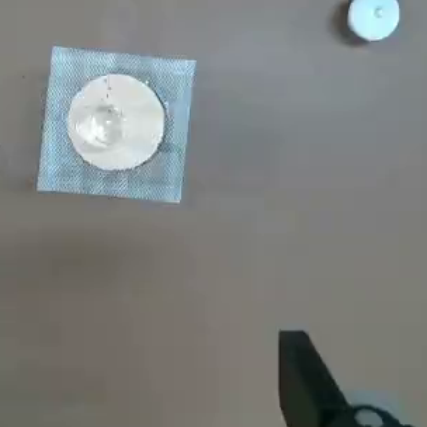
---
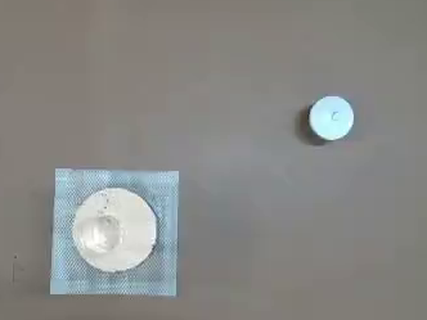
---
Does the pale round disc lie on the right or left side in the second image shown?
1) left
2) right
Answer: 1
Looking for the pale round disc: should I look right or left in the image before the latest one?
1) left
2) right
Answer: 1
